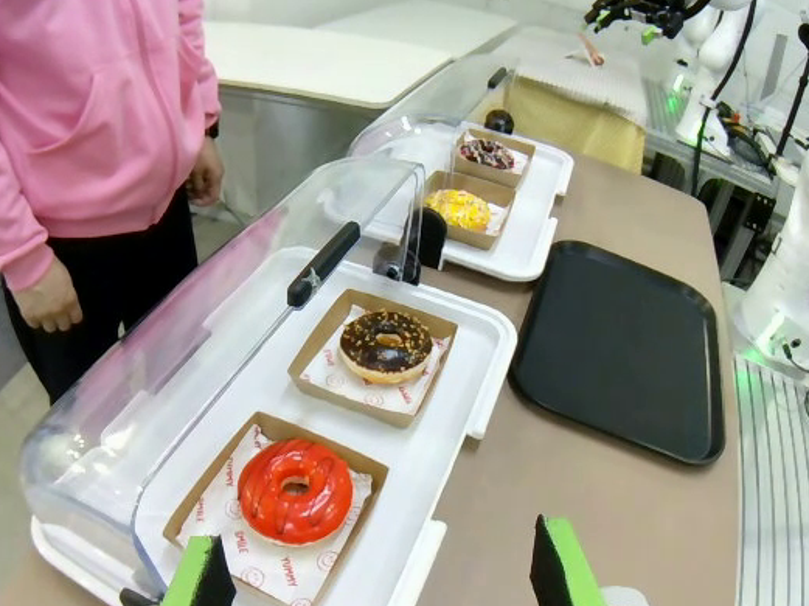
How wide does the hand have to open to take the donut seen at (294, 487) (m)? Return JSON.
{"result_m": 0.093}
How far away does the donut seen at (294, 487) sit from the point where this was shot (m)? Return JSON.
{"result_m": 0.455}
Estimate the camera's range to the black tray seen at (618, 353). (Unit: m) Return JSON.
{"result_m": 0.617}
